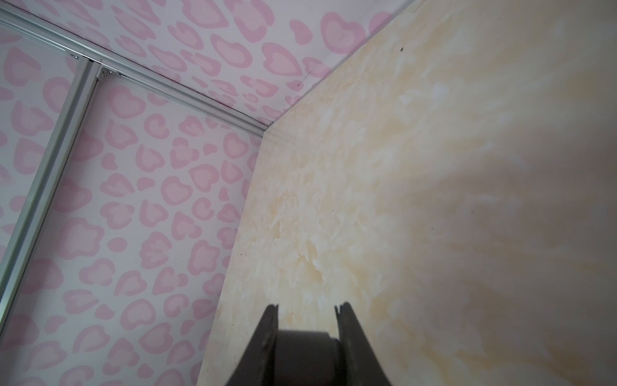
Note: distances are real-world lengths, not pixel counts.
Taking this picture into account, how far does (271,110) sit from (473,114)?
48.9 cm

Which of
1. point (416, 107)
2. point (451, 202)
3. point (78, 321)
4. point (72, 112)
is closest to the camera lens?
point (451, 202)

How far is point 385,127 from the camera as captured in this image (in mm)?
181

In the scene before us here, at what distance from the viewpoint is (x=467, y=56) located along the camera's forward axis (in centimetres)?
13.4

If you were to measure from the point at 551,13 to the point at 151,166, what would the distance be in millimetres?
677

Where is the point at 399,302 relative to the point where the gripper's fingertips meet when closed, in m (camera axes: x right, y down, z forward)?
(0.057, 0.011, 0.036)

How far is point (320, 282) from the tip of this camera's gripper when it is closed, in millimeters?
111

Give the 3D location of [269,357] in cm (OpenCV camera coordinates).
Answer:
(-1.1, 4.7, 6.7)

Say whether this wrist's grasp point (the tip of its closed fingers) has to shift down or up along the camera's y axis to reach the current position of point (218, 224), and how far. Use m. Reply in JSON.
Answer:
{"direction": "down", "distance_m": 0.034}

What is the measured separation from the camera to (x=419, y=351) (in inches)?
4.47

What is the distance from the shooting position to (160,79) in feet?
1.71

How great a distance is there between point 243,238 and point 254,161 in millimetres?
259

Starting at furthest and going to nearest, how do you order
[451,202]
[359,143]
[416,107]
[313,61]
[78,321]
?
[78,321]
[313,61]
[359,143]
[416,107]
[451,202]

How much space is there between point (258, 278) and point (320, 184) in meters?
0.19

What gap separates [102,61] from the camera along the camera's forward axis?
472 mm

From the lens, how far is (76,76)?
455 mm

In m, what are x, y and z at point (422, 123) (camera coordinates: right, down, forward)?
(0.081, -0.046, 0.150)

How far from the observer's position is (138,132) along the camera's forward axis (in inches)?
20.96

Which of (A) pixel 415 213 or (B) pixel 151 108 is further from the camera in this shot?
(B) pixel 151 108

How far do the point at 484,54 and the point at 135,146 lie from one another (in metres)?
0.66

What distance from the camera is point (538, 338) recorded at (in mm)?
80

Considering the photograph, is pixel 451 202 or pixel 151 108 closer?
pixel 451 202

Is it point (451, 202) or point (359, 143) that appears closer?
point (451, 202)

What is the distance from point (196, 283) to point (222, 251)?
0.10 m

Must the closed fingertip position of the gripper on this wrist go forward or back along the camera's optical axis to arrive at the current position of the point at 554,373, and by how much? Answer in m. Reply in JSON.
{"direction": "back", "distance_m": 0.020}

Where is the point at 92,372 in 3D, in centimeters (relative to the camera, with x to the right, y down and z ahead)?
(-50.1, 39.2, 50.2)

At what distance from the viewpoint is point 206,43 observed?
375 millimetres
